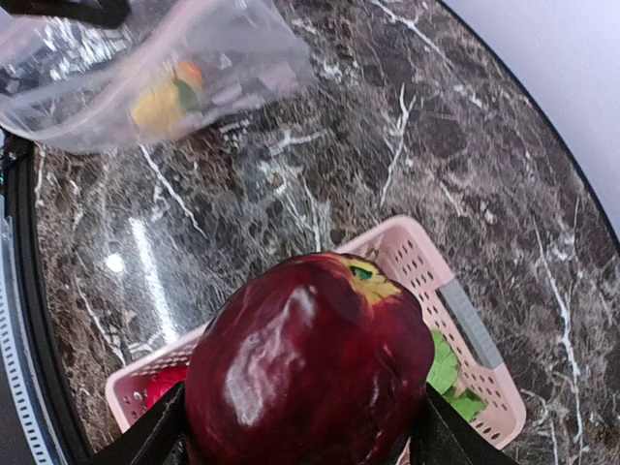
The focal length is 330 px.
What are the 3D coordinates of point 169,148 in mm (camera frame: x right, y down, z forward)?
(-163, -104, 379)

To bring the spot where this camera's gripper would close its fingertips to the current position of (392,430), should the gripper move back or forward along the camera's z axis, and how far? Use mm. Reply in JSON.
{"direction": "back", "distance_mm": 23}

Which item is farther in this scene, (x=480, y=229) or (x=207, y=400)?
(x=480, y=229)

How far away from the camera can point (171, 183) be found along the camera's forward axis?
366 millimetres

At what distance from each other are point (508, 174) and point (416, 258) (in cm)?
19.7

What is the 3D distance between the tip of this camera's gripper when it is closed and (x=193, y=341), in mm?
170

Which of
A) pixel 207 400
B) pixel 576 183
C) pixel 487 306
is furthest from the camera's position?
pixel 576 183

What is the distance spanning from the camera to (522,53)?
35.8cm

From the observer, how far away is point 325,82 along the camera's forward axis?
38.7 cm

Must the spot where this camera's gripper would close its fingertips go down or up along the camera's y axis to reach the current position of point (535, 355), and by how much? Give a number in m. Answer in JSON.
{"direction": "down", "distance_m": 0.080}

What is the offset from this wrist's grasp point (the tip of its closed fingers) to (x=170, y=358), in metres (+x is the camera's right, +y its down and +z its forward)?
(-0.107, 0.051, 0.151)

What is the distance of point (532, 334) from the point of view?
0.288 meters

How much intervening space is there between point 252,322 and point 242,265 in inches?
10.51

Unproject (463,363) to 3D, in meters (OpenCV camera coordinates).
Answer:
(0.145, 0.116, 0.256)

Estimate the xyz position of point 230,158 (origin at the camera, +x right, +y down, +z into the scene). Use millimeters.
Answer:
(-81, -85, 368)

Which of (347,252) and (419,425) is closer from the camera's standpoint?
(419,425)

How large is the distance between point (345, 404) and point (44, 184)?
1.703ft

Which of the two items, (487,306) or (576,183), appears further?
(576,183)

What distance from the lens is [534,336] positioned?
287 mm

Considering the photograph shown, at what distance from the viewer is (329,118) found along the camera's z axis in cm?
37.2

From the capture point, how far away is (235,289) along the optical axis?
0.327 m

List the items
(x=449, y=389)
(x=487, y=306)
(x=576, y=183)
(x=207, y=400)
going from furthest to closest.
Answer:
(x=576, y=183), (x=487, y=306), (x=449, y=389), (x=207, y=400)

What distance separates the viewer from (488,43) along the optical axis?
407 mm

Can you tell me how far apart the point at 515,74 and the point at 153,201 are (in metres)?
0.534

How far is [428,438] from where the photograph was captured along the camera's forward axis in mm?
74

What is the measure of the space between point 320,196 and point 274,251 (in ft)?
0.246

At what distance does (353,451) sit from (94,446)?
1.307ft
